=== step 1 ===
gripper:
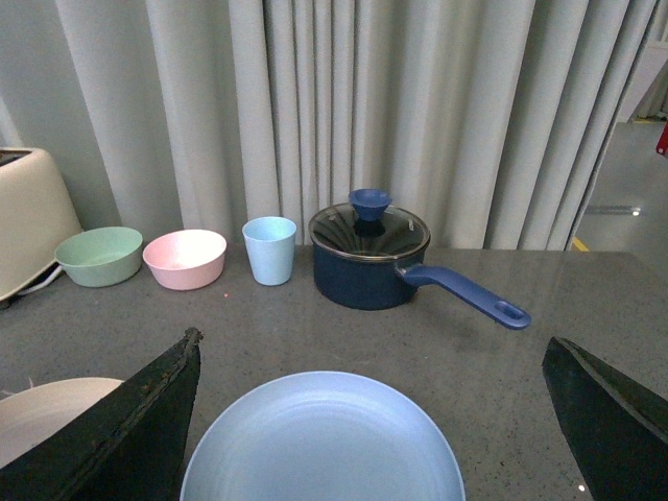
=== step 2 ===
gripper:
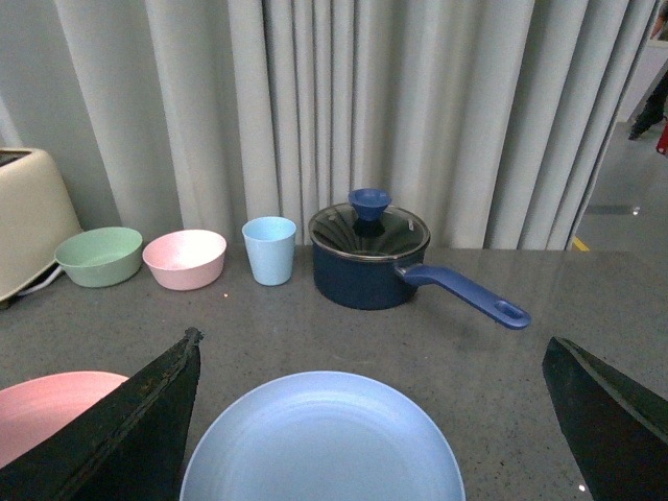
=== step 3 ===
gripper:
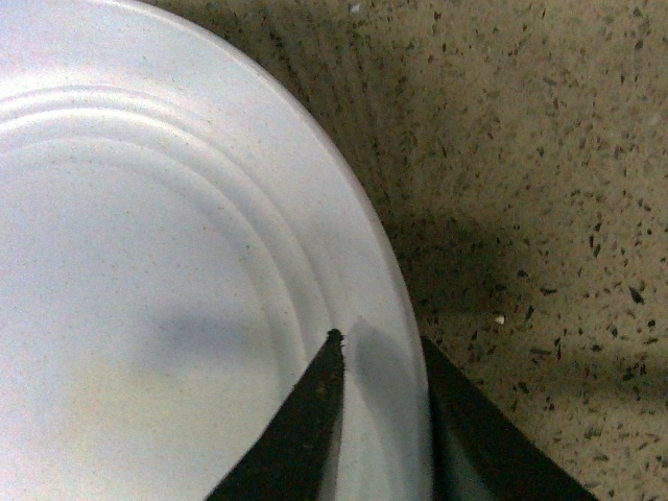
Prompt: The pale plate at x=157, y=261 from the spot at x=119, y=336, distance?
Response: Roughly 1.0 in.

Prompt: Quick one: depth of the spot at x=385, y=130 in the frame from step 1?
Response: Roughly 26.1 in from the viewpoint.

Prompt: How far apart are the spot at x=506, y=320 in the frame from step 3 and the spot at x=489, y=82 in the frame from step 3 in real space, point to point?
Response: Somewhere around 2.6 in.

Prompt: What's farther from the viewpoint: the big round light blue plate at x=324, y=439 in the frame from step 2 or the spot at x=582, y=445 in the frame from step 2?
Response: The big round light blue plate at x=324, y=439 in the frame from step 2 is further.

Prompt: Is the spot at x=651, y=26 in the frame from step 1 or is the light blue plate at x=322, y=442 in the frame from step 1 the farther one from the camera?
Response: The spot at x=651, y=26 in the frame from step 1 is deeper.

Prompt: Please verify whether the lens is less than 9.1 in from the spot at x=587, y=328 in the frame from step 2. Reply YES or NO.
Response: NO

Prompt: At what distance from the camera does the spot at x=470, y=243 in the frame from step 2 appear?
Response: Depth: 29.4 in.

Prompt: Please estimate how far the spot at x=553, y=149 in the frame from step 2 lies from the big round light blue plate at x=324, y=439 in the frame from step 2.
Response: Looks like 21.7 in.

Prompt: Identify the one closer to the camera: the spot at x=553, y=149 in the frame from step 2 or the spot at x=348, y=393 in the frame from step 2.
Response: Should be the spot at x=348, y=393 in the frame from step 2.

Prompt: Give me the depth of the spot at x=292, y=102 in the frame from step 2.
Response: Roughly 23.6 in from the viewpoint.

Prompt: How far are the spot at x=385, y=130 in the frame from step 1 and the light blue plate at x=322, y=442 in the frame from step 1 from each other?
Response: The distance is about 18.7 in.

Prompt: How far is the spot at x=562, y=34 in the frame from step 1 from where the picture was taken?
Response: 21.4 in or so.

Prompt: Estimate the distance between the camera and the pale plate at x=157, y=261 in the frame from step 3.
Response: 4.7 in from the camera.

